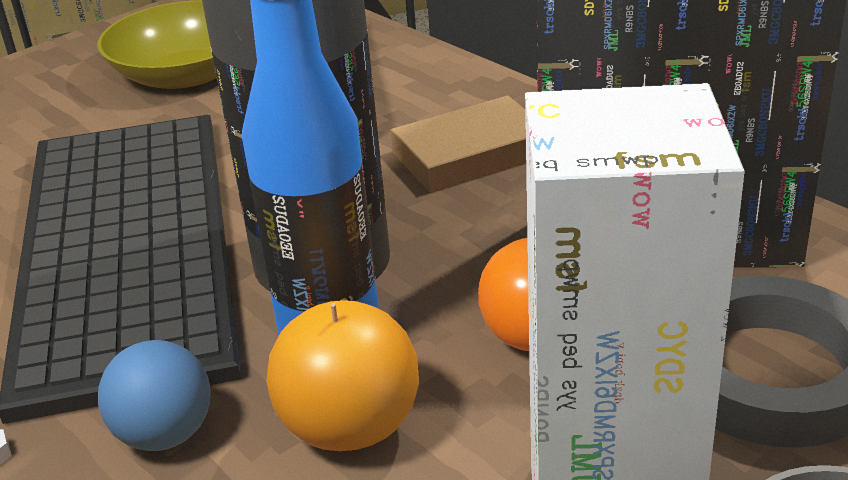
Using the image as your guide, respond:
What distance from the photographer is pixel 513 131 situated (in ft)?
2.60

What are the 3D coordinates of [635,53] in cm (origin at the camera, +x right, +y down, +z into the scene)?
(11.4, -10.1, 60.4)

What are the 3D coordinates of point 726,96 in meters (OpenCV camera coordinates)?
(0.166, -0.079, 0.615)

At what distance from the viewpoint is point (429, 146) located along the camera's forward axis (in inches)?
30.87

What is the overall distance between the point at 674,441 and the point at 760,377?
0.17 metres

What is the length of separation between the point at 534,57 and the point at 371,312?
2.428 feet

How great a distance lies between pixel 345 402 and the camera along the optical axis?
1.752 feet

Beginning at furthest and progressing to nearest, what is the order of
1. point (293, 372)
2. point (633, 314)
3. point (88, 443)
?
point (88, 443)
point (293, 372)
point (633, 314)

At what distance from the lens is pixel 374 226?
0.68 m

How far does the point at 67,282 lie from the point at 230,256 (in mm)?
102

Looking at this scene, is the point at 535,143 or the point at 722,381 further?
the point at 722,381

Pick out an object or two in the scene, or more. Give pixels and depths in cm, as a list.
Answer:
- keyboard (118,263): 70.2 cm
- box (628,279): 40.9 cm

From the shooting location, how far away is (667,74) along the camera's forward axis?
0.61 metres

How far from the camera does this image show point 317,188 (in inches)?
22.24

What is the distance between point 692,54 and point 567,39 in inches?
2.67

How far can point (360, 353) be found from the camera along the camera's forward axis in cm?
53.9

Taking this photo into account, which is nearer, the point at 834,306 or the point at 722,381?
the point at 722,381

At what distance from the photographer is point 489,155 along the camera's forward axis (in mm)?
779
